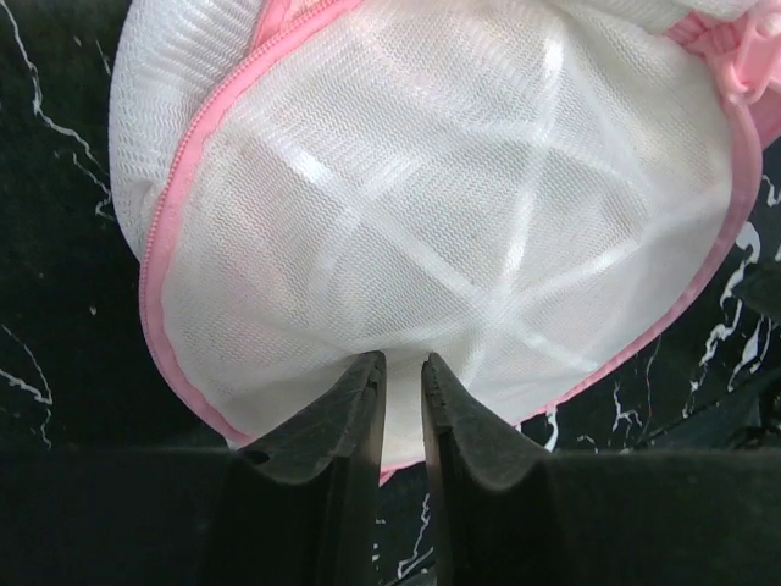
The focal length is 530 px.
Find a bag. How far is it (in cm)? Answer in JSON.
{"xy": [427, 176], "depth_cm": 11.9}
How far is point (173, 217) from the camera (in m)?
0.111
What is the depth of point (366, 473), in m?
0.104
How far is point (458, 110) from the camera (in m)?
0.115
